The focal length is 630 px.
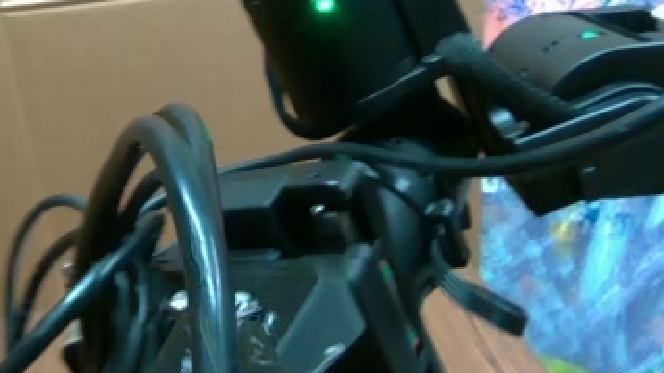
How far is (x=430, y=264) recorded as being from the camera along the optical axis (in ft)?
0.675

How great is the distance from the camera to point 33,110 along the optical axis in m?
0.750

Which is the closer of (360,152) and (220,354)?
(220,354)

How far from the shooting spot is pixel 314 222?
16.9 centimetres

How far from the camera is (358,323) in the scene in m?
0.154

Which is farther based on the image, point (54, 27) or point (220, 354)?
point (54, 27)

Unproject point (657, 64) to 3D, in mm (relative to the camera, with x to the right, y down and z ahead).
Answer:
(104, -40, 218)

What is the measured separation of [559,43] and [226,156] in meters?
0.621

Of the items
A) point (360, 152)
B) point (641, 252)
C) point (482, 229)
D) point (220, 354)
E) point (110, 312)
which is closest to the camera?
point (220, 354)

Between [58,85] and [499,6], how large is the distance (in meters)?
0.568

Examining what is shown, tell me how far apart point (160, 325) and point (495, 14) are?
2.465ft

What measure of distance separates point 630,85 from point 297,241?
4.92 inches

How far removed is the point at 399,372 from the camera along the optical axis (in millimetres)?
169

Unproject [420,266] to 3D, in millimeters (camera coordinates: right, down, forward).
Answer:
(26, 23, 197)

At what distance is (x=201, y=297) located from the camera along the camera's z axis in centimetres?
7.8

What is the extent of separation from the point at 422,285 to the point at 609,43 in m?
0.104

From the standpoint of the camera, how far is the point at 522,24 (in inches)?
10.66

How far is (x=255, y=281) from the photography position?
157mm

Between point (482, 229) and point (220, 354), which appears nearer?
point (220, 354)

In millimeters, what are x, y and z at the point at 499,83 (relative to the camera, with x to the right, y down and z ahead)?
(57, -36, 226)

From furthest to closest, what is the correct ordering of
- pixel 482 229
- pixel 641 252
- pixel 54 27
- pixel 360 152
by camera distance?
1. pixel 641 252
2. pixel 482 229
3. pixel 54 27
4. pixel 360 152

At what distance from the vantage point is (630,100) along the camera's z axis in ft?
0.705

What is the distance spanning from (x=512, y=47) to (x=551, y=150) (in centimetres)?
6.5
